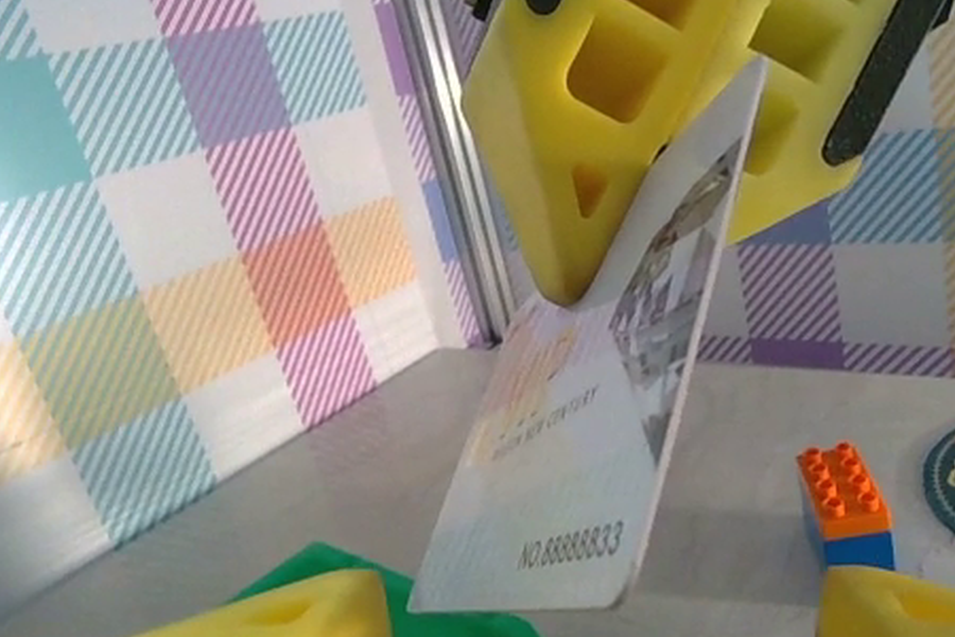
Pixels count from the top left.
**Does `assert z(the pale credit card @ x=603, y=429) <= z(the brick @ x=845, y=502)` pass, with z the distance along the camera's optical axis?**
yes

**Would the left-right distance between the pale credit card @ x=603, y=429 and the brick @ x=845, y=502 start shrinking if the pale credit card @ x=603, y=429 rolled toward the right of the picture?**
yes

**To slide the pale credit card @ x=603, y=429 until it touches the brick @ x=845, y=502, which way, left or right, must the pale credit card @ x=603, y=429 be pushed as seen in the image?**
right

